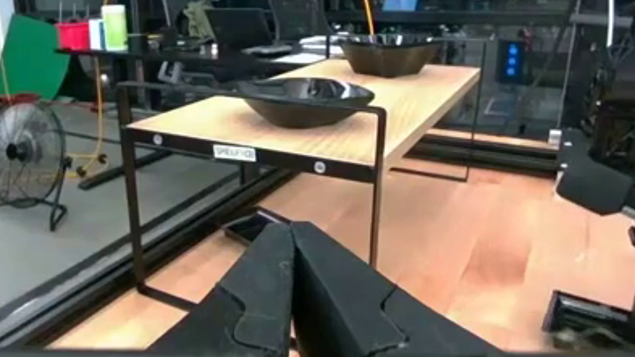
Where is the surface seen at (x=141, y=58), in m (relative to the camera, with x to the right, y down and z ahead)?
(-0.961, -0.653, 2.727)

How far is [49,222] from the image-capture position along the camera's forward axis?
8.557 feet

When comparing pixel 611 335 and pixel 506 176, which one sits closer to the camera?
pixel 611 335

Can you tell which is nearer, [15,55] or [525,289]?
[525,289]

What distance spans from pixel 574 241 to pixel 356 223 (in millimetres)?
214

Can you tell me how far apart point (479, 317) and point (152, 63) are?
2773 mm

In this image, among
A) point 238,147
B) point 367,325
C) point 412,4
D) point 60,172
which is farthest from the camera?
point 412,4

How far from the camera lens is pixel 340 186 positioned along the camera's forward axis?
26.77 inches

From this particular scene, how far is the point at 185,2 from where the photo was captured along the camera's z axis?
3118mm

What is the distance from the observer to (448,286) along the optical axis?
1.547 feet

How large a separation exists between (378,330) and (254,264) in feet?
0.083

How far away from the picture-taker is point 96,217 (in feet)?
8.826

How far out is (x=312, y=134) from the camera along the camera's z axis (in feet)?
1.215

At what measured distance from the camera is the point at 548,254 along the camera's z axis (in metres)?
0.534

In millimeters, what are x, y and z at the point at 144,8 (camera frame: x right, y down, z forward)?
(-1312, -1292, 3781)

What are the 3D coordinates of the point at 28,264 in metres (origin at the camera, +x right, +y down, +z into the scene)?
(-1.306, 0.391, 2.216)

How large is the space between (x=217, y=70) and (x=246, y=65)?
0.178m

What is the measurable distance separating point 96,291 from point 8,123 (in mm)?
2699

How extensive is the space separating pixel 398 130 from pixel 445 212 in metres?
0.255

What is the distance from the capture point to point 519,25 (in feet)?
11.591

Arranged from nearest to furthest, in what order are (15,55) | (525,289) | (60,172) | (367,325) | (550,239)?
(367,325), (525,289), (550,239), (60,172), (15,55)

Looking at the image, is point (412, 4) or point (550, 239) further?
point (412, 4)

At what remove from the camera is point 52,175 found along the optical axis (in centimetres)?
263.0
